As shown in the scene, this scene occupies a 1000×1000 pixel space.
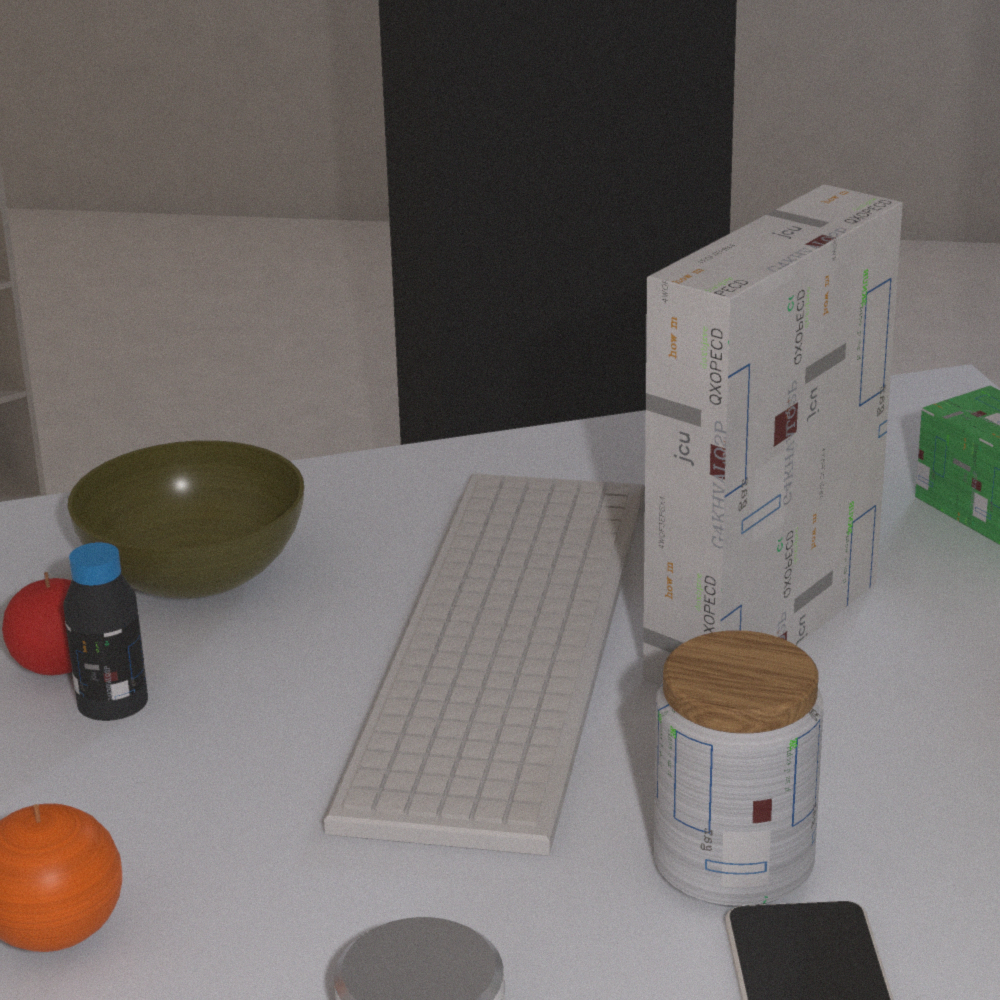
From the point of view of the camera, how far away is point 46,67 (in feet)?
14.27

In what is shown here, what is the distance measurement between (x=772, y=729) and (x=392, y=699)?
11.69 inches

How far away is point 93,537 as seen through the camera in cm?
141.3

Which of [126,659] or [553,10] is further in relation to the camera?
[553,10]

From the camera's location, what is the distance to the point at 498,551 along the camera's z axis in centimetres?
147.7

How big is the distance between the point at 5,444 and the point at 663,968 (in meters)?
2.11

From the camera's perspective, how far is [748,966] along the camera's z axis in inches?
43.36

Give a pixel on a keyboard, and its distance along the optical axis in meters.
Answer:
(494,670), 1.341 meters

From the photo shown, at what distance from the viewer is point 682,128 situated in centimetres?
235.4

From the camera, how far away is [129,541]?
150.8 centimetres

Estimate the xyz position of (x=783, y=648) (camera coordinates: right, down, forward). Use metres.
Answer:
(0.152, 0.080, 1.147)

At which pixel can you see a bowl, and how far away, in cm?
[190, 513], 153.5 cm

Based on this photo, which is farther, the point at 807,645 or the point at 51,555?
the point at 51,555

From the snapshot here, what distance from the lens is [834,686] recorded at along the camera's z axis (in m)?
1.35

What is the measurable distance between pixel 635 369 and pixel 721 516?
122.2cm

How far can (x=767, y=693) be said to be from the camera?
1.11 m

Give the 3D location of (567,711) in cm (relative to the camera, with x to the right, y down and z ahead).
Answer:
(4.1, 12.9, 130.3)

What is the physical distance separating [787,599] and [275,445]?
7.211 ft

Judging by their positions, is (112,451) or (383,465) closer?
(383,465)
